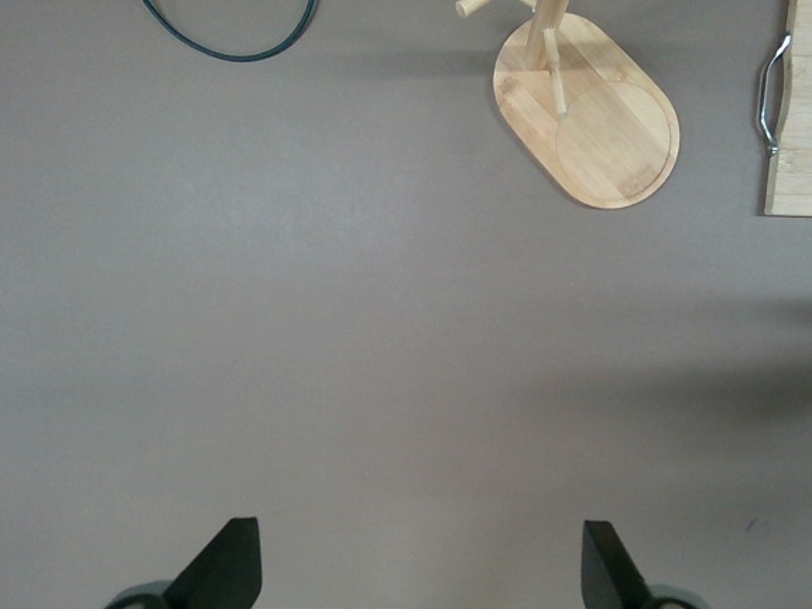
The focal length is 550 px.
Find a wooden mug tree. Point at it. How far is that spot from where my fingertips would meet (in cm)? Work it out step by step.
Where the fingertips would meet: pixel (420, 552), depth ≈ 16.4 cm
Wooden mug tree: pixel (586, 112), depth ≈ 56.8 cm
Ahead = object depth - fingertip depth = 56.8 - 16.4 = 40.4 cm
Right of the fingertips ≈ 14.8 cm
Down from the fingertips ≈ -30.5 cm
Straight-line distance = √(ahead² + right² + down²) = √(40.4² + 14.8² + (-30.5)²) = 52.7 cm
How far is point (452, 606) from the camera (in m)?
0.682
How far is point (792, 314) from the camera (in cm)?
60.3
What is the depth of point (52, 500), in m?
0.681
